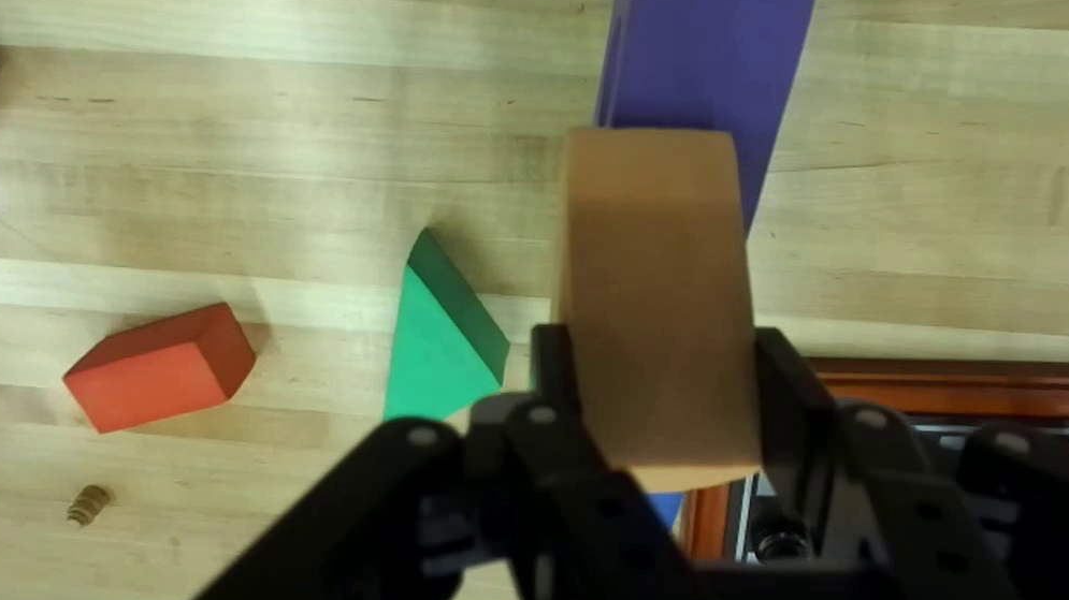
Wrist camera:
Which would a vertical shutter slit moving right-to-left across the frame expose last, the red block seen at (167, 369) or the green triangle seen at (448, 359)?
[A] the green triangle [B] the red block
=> B
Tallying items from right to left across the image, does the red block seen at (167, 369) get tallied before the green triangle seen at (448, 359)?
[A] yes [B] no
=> B
